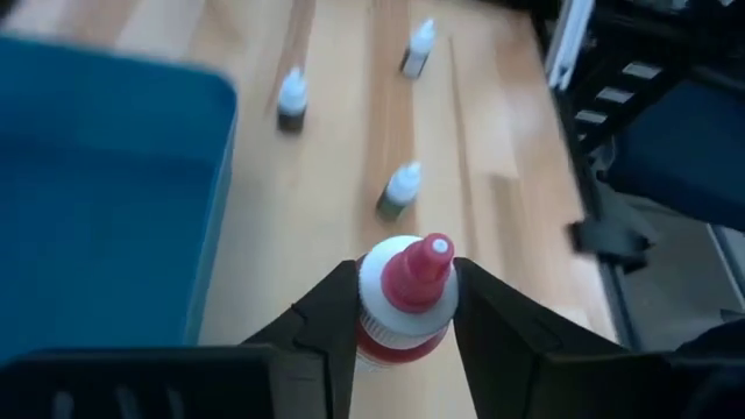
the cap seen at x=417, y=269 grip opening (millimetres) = 14
